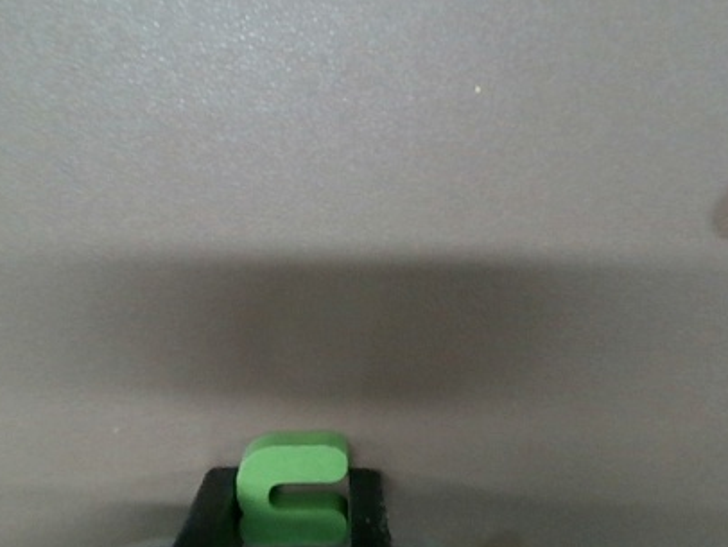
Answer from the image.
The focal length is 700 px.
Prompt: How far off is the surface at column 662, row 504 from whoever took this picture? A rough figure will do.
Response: 16 cm

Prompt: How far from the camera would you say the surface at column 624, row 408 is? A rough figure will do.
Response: 16 cm

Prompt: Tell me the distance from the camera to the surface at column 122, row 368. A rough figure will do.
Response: 15 cm

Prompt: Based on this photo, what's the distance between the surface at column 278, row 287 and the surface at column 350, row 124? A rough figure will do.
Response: 4 cm

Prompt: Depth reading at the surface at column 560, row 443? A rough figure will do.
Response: 16 cm

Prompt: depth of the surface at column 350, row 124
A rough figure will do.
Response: 15 cm

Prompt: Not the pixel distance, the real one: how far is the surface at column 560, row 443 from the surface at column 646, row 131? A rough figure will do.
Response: 7 cm

